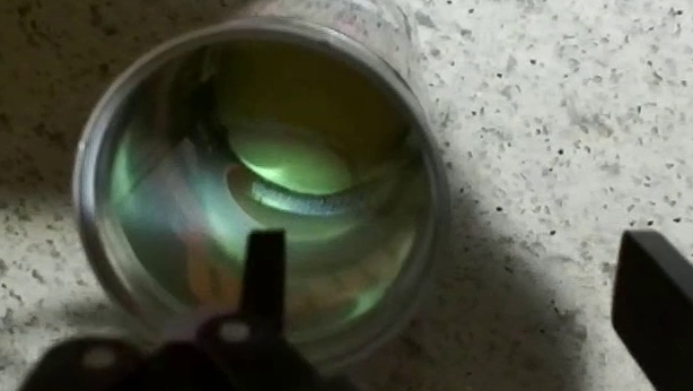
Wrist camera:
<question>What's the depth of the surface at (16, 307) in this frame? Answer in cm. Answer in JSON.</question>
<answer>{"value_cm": 42.0}</answer>
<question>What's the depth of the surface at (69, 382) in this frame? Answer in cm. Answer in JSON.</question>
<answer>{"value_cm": 10.6}</answer>
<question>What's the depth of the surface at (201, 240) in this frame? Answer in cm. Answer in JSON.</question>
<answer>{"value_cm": 20.5}</answer>
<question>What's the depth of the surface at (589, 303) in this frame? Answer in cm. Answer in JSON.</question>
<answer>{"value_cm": 41.0}</answer>
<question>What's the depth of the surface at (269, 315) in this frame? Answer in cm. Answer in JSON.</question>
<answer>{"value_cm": 13.0}</answer>
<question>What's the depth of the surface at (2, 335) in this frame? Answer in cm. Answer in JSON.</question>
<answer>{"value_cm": 42.5}</answer>
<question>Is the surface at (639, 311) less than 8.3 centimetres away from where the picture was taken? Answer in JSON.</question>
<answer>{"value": false}</answer>
